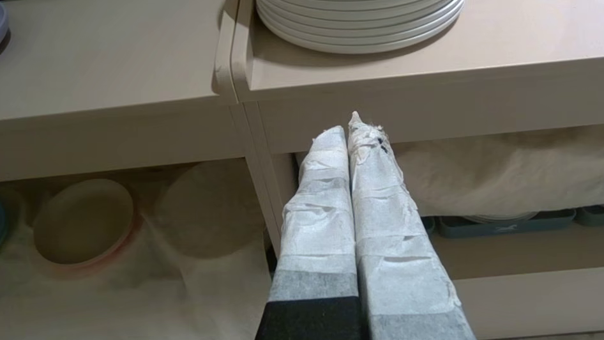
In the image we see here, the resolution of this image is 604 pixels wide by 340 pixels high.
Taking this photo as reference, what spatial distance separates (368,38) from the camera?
0.380 m

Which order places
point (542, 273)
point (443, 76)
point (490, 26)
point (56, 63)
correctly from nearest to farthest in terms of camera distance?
point (443, 76), point (490, 26), point (56, 63), point (542, 273)

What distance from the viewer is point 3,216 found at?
0.839m

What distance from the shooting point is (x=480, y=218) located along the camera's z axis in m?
0.766

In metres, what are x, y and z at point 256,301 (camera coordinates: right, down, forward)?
(-0.082, 0.239, 0.754)

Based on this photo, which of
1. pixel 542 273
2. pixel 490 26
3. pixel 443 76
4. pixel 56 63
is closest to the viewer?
pixel 443 76

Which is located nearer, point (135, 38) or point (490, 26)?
point (490, 26)

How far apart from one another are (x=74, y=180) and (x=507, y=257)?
35.01 inches

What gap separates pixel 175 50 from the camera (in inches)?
17.53

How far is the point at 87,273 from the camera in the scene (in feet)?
2.501

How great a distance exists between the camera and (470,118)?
427 mm

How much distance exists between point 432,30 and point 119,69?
0.326 meters

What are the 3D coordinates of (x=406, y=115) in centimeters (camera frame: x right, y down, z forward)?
(10.7, -5.7, 41.7)

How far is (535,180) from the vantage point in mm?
662

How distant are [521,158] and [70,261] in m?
0.816

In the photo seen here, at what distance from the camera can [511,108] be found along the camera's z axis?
41.6 cm

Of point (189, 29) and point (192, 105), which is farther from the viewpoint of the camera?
point (189, 29)

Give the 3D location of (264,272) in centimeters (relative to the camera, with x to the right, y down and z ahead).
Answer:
(-6.7, 18.3, 74.4)

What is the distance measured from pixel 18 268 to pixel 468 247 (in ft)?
2.825

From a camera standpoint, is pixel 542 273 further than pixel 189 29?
Yes

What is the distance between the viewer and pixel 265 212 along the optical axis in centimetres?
56.2

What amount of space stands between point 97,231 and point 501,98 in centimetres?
75.8

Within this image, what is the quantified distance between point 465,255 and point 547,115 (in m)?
0.407
